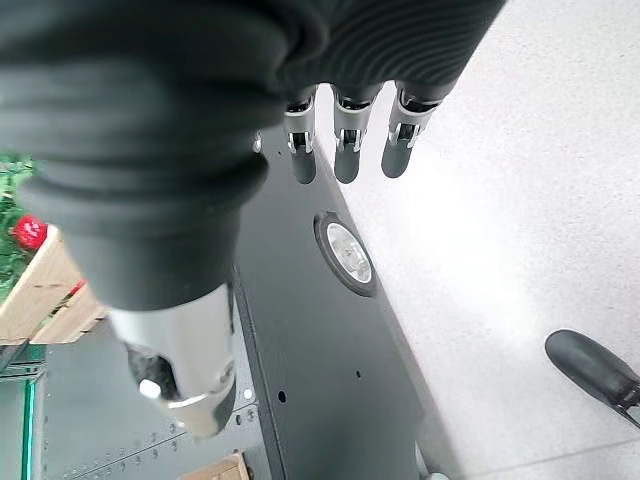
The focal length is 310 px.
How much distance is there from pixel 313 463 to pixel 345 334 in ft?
0.636

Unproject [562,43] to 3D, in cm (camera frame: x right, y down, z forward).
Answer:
(47.6, -38.7, 57.4)

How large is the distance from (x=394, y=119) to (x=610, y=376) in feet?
1.675

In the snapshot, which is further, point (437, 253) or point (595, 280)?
point (437, 253)

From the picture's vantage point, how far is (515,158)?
1.905 feet

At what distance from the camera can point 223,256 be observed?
0.066 m

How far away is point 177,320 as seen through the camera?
6.7cm

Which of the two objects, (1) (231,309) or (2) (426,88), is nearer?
(1) (231,309)

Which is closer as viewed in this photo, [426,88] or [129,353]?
[129,353]

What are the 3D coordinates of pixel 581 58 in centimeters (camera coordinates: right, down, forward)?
(49.2, -34.6, 55.1)

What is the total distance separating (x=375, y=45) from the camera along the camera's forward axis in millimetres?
71

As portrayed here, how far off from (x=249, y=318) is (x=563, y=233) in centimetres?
52.5

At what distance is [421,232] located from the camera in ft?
2.158

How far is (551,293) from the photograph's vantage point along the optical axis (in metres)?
0.507

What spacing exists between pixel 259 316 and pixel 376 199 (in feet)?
1.622

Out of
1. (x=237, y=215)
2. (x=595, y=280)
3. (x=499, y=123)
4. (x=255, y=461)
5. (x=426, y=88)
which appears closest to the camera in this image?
(x=237, y=215)

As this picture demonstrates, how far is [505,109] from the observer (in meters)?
0.609

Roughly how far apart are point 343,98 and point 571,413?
1.904 ft

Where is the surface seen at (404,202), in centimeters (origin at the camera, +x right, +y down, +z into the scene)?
(22.2, -11.4, 69.5)

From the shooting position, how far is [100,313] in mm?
512

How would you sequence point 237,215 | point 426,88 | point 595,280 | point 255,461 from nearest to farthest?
1. point 237,215
2. point 426,88
3. point 255,461
4. point 595,280

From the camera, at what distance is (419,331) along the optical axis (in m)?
0.616

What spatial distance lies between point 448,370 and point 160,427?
47.3 cm
